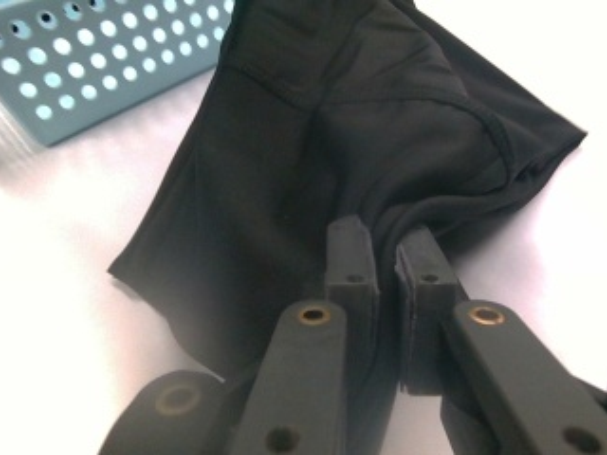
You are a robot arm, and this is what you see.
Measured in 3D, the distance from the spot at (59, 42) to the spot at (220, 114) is 5.3 in.
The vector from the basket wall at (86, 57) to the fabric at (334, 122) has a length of 7.4 in.
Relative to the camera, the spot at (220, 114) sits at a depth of 8.0 in.
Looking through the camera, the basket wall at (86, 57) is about 10.8 in away.
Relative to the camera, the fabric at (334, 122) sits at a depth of 7.2 in.
